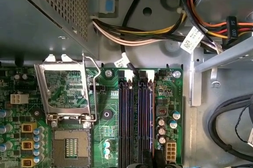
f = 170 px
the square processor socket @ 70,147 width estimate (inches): 1.6
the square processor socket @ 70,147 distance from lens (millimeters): 183
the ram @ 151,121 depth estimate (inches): 6.8
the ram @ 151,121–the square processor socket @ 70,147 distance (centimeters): 9.1
